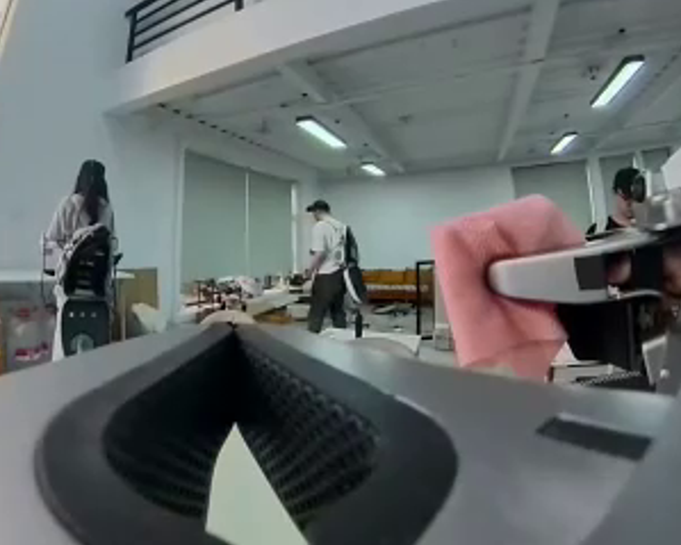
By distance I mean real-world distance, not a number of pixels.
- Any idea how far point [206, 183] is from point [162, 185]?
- 84.7cm
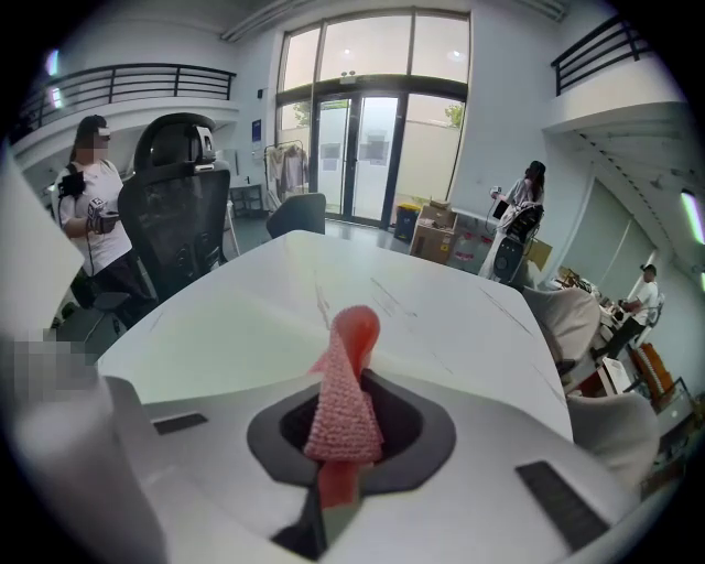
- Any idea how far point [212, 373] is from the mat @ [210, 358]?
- 2.3cm
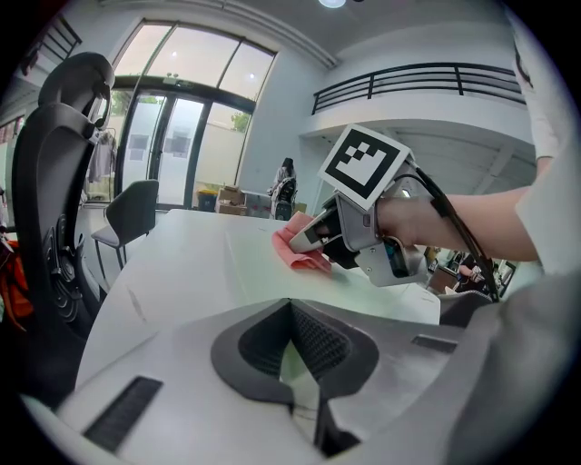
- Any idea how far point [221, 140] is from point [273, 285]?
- 334.2cm
